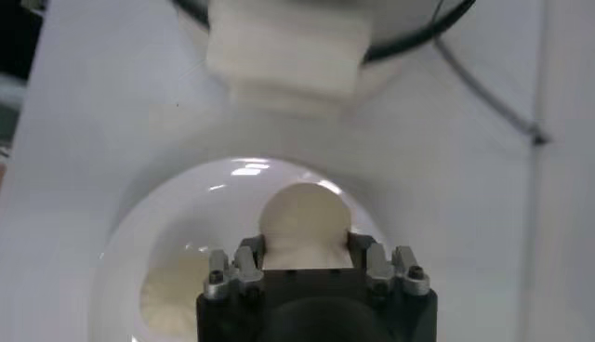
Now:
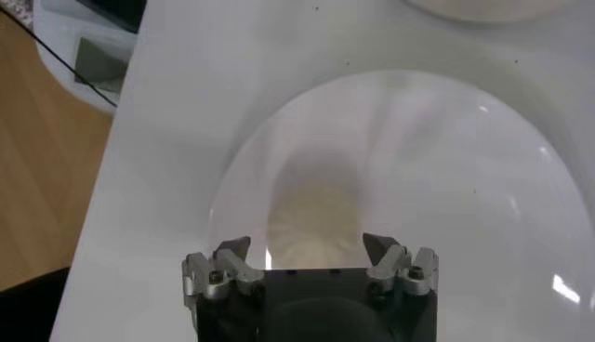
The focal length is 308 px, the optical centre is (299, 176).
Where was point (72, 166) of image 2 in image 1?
out of view
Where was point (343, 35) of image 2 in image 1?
[201, 126]
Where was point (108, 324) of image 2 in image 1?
out of view
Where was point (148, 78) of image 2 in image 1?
[26, 175]
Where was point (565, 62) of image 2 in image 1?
[376, 135]
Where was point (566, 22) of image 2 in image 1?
[373, 104]
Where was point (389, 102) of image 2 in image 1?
[237, 182]
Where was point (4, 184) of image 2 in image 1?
out of view
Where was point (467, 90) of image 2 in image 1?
[297, 167]
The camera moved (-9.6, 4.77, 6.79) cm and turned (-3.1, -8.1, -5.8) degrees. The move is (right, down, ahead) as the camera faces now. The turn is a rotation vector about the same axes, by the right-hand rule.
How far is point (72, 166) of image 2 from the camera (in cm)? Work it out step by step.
Same point in image 1: out of view, so can't triangulate
Depth ≈ 109.9 cm
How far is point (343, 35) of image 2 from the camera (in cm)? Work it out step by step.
Same point in image 1: (201, 126)
Lens distortion: small
Corrected for the turn = (201, 126) rotated by (3.1, 8.1, 5.8) degrees = (253, 103)
Parallax in x = 253 − 343 = -90 px
Pixels from centre = 253 − 299 = -46 px
Depth = (focal length × move right − pixels from centre × move ahead) ÷ parallax = (308 × (-9.6) − (-46) × 6.79) ÷ (-90) = (-2956.8 − (-312.34)) ÷ (-90) = -2644.46 ÷ (-90) = 29.4 cm
